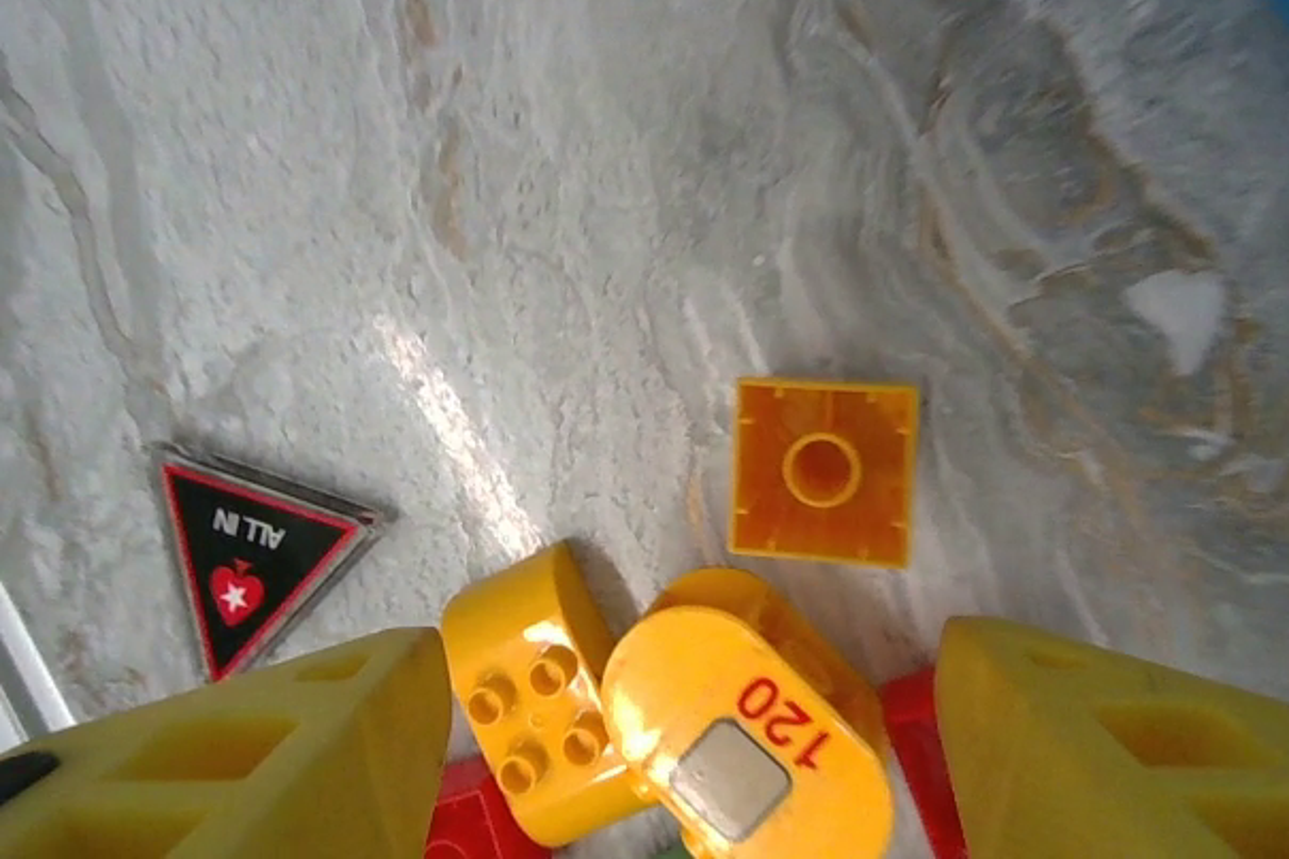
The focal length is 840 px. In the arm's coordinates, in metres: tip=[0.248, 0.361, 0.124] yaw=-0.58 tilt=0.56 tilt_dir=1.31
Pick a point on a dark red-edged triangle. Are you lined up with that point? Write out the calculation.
Dark red-edged triangle: pixel (243, 548)
Where the gripper would land: (756, 566)
Gap right in the picture ≈ -0.133 m
Gap up in the picture ≈ -0.003 m
Picture right, in the arm's axes = (cos(yaw), sin(yaw)) = (cos(-0.58), sin(-0.58)) = (0.836, -0.548)
Picture up, in the arm's axes = (-sin(yaw), cos(yaw)) = (0.548, 0.836)
Move = gap right × picture right + gap up × picture up = -0.133 × (0.836, -0.548) + (-0.003) × (0.548, 0.836) = (-0.113, 0.070) m
Target = tip + move = (0.248, 0.361) + (-0.113, 0.070) = (0.135, 0.431) m
Distance to move = √((-0.113)² + 0.070²) = 0.133 m
Lined up (within 0.02 m)? 0.133 ≥ 0.02, so no
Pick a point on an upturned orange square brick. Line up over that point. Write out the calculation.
Upturned orange square brick: pixel (821, 469)
Where the gripper would land: (756, 566)
Gap right in the picture ≈ 0.012 m
Gap up in the picture ≈ 0.018 m
Picture right, in the arm's axes = (cos(yaw), sin(yaw)) = (cos(-0.58), sin(-0.58)) = (0.836, -0.548)
Picture up, in the arm's axes = (-sin(yaw), cos(yaw)) = (0.548, 0.836)
Move = gap right × picture right + gap up × picture up = 0.012 × (0.836, -0.548) + 0.018 × (0.548, 0.836) = (0.020, 0.008) m
Target = tip + move = (0.248, 0.361) + (0.020, 0.008) = (0.268, 0.369) m
Distance to move = √(0.020² + 0.008²) = 0.022 m
Already lined up (within 0.02 m)? 0.022 ≥ 0.02, so no
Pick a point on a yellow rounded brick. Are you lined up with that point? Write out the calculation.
Yellow rounded brick: pixel (525, 715)
Where the gripper would land: (756, 566)
Gap right in the picture ≈ -0.054 m
Gap up in the picture ≈ -0.036 m
Picture right, in the arm's axes = (cos(yaw), sin(yaw)) = (cos(-0.58), sin(-0.58)) = (0.836, -0.548)
Picture up, in the arm's axes = (-sin(yaw), cos(yaw)) = (0.548, 0.836)
Move = gap right × picture right + gap up × picture up = -0.054 × (0.836, -0.548) + (-0.036) × (0.548, 0.836) = (-0.065, -0.001) m
Target = tip + move = (0.248, 0.361) + (-0.065, -0.001) = (0.183, 0.360) m
Distance to move = √((-0.065)² + (-0.001)²) = 0.065 m
Lined up (within 0.02 m)? 0.065 ≥ 0.02, so no
